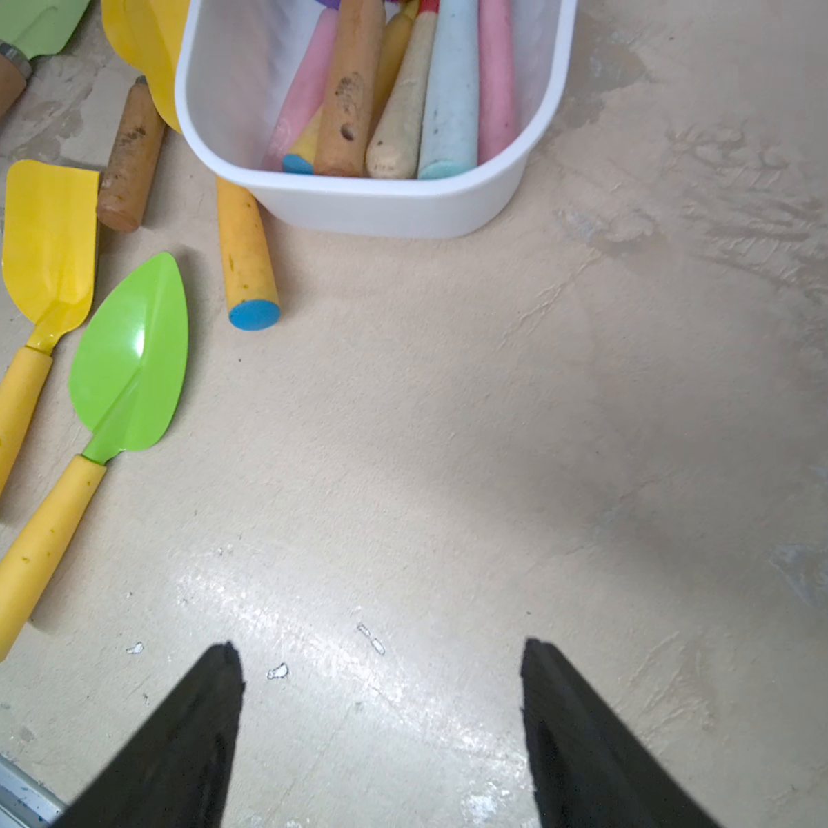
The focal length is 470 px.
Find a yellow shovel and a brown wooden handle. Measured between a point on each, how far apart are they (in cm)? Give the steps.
Yellow shovel: pixel (47, 194), depth ≈ 27.2 cm
Brown wooden handle: pixel (130, 170), depth ≈ 25.5 cm
Gap in the image plane ≈ 5.7 cm
Depth gap = 27.2 - 25.5 = 1.7 cm
Straight-line distance = sqrt(gap in the image plane^2 + depth gap^2) = sqrt(5.7^2 + 1.7^2) = 5.9 cm
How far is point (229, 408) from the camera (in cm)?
25.7
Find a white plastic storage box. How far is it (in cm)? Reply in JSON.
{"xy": [245, 41], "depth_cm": 23.5}
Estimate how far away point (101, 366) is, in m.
0.27
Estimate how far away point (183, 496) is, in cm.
25.6
